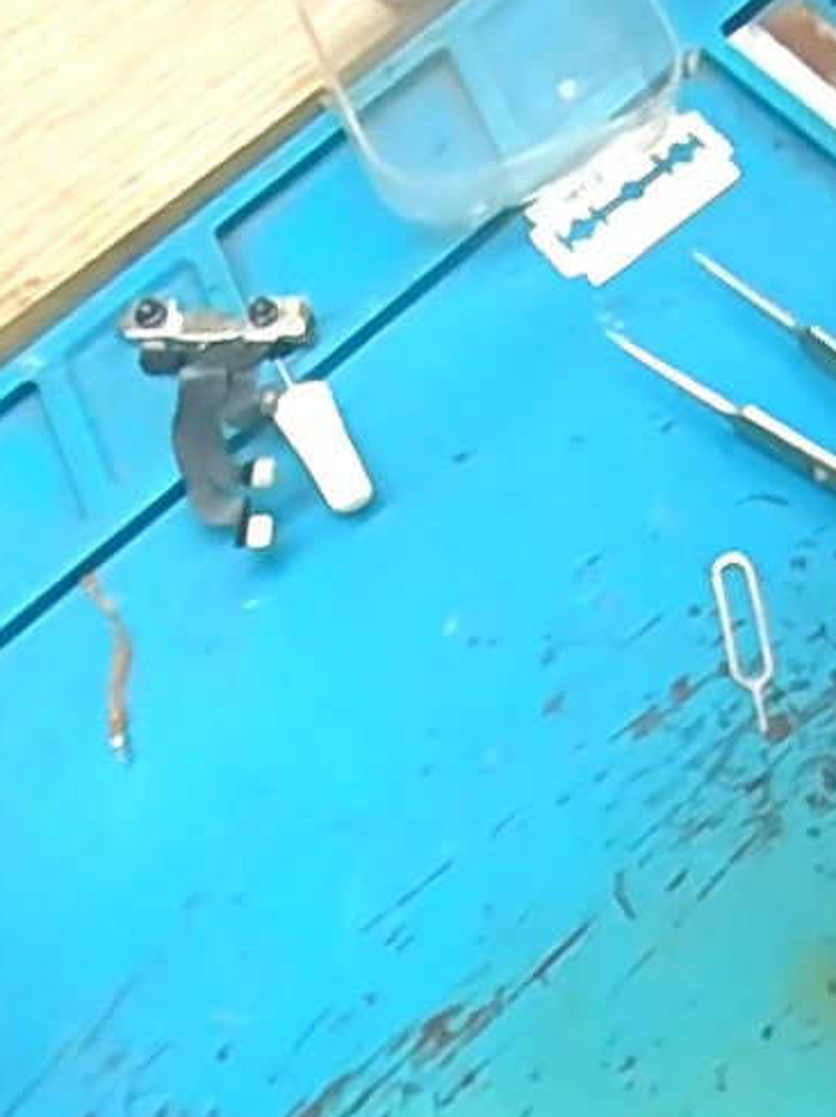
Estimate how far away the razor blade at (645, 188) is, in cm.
26.8
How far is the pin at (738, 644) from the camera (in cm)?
24.2
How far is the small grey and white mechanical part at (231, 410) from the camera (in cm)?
25.2
